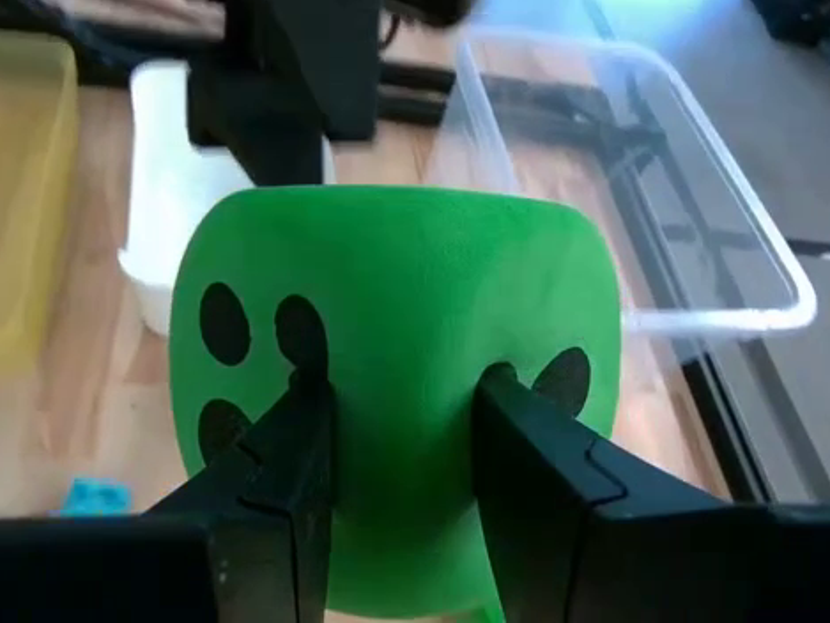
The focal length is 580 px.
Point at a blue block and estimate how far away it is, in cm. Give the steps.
Position in the image: (99, 498)
Edge pixels: (68, 497), (130, 497)
Apparent span = 130 − 68 = 62 px
Actual span ≈ 3.2 cm
Depth = focal length × actual span / apparent span = 580 × 3.2 / 62 = 29.9 cm
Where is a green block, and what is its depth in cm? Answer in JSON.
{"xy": [450, 280], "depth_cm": 8.9}
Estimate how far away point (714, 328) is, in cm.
30.7
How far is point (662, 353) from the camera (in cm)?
36.9
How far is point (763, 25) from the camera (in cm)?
288.8
